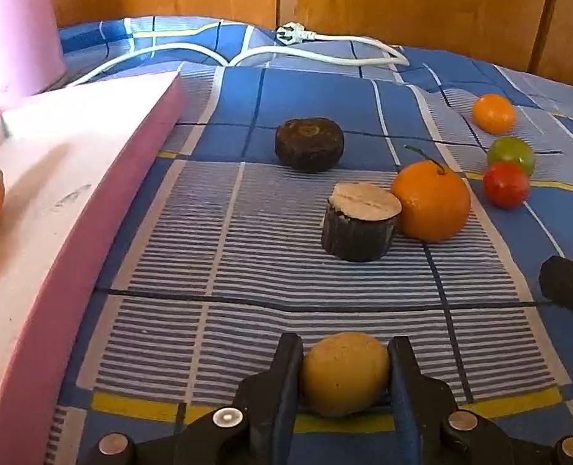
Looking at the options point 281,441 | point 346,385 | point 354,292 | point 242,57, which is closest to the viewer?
point 281,441

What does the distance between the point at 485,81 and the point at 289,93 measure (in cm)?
24.6

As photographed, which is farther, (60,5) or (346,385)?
(60,5)

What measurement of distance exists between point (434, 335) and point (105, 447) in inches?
4.44

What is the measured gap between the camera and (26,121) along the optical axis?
0.262 metres

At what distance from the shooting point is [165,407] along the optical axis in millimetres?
106

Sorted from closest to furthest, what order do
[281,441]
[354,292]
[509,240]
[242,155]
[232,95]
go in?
[281,441] < [354,292] < [509,240] < [242,155] < [232,95]

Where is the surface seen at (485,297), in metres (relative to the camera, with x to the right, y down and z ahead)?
(0.082, 0.027, 0.141)

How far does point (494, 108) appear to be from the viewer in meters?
0.264

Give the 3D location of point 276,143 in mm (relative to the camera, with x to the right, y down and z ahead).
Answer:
(-6, -50, 210)

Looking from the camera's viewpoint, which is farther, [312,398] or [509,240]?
[509,240]

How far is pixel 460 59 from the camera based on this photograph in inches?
16.36

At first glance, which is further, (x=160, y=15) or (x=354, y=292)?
(x=160, y=15)

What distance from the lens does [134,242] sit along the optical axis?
163 millimetres

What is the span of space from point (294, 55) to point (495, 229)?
22.7 cm

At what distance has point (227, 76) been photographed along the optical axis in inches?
11.66

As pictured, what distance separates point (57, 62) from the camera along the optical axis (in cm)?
32.4

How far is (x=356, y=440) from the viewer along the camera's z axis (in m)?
0.098

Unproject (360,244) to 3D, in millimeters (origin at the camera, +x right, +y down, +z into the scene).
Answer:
(30, 5, 151)

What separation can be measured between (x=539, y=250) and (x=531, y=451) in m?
0.136

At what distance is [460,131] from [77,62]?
1.520ft

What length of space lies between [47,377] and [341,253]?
0.123m

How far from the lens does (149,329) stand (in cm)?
12.8
